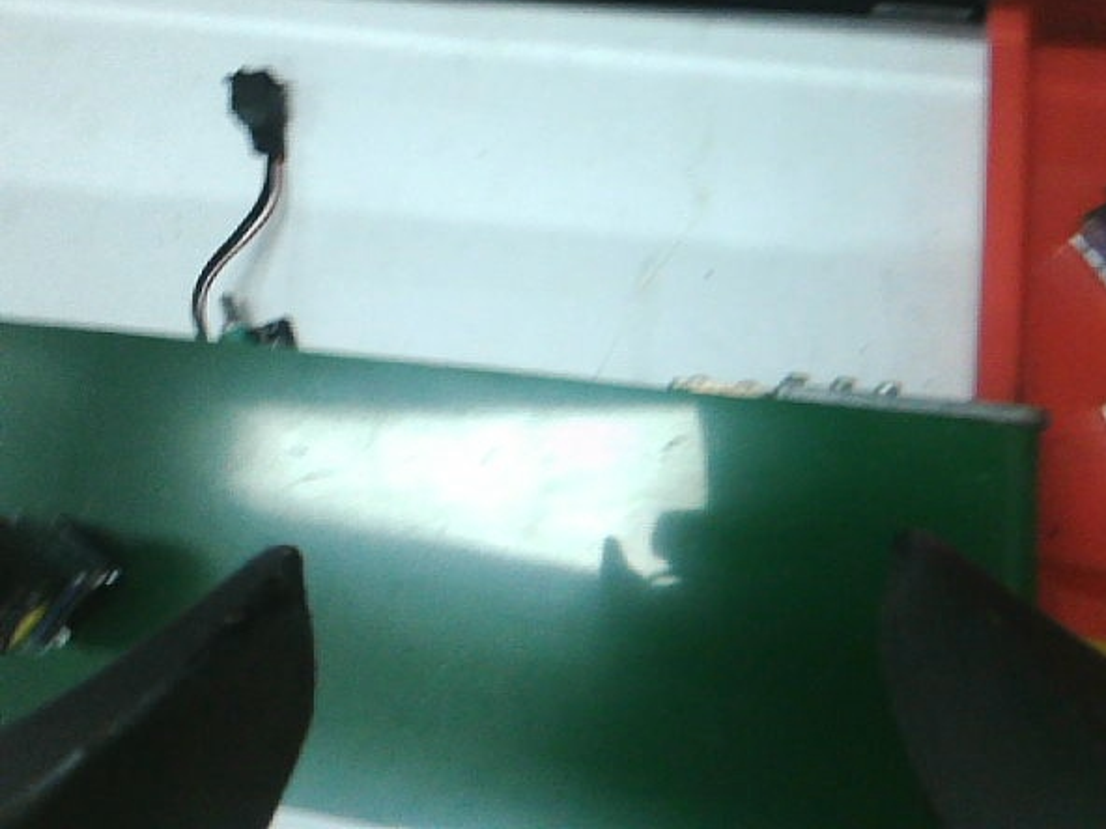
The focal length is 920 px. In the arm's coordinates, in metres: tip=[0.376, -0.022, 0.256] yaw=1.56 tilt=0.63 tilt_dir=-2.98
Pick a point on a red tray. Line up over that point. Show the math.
Red tray: at (1093, 58)
Spot straight below the gripper: (683, 606)
Error right in the image ≈ 0.165 m
Error up in the image ≈ 0.203 m
Image right, in the arm's axes = (cos(yaw), sin(yaw)) = (cos(1.56), sin(1.56)) = (0.011, 1.000)
Image up, in the arm's axes = (-sin(yaw), cos(yaw)) = (-1.000, 0.011)
Move = error right × image right + error up × image up = 0.165 × (0.011, 1.000) + 0.203 × (-1.000, 0.011) = (-0.201, 0.167) m
Target = tip + move = (0.376, -0.022) + (-0.201, 0.167) = (0.175, 0.145) m
Length of the move = √((-0.201)² + 0.167²) = 0.261 m
Lined up to begin with (within 0.02 m)? 0.261 ≥ 0.02, so no
